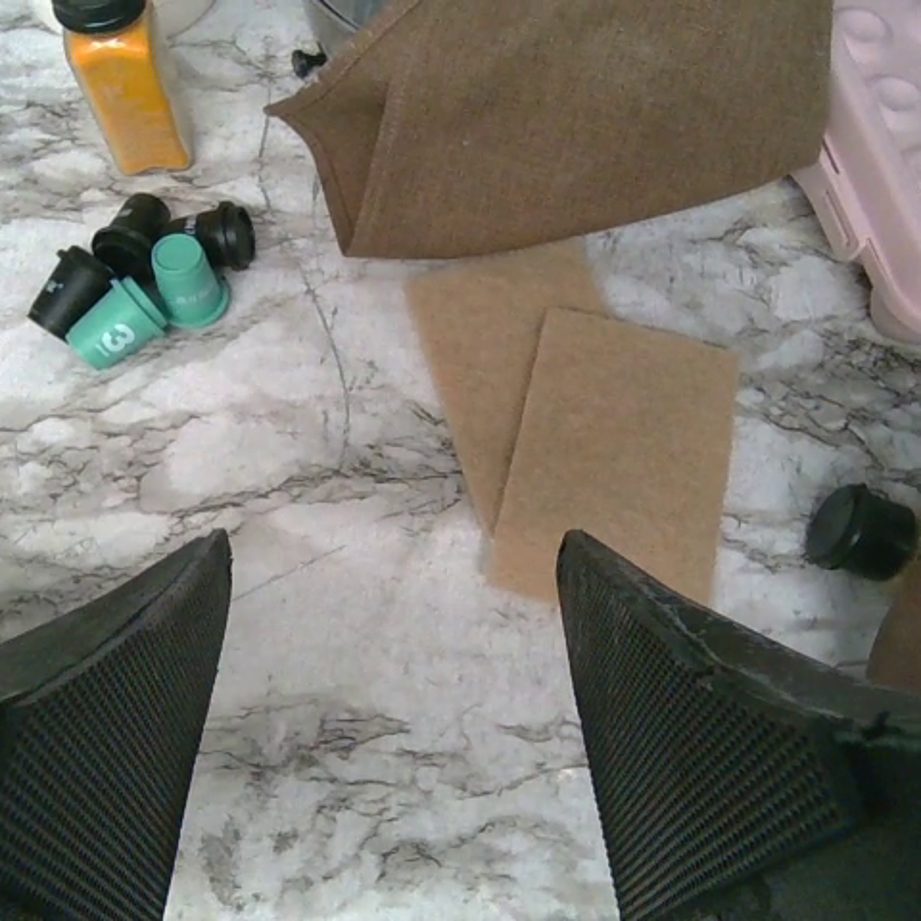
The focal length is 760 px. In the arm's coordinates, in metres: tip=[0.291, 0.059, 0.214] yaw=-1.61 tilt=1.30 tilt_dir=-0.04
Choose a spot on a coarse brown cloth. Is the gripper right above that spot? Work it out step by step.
Coarse brown cloth: at (474, 125)
Going straight down, the gripper lands at: (396, 692)
Error right in the picture ≈ 0.039 m
Error up in the picture ≈ 0.254 m
Picture right, in the arm's axes = (cos(yaw), sin(yaw)) = (cos(-1.61), sin(-1.61)) = (-0.039, -0.999)
Picture up, in the arm's axes = (-sin(yaw), cos(yaw)) = (0.999, -0.039)
Move = error right × picture right + error up × picture up = 0.039 × (-0.039, -0.999) + 0.254 × (0.999, -0.039) = (0.252, -0.049) m
Target = tip + move = (0.291, 0.059) + (0.252, -0.049) = (0.543, 0.010) m
Distance to move = √(0.252² + (-0.049)²) = 0.257 m
Lined up (within 0.02 m)? 0.257 ≥ 0.02, so no
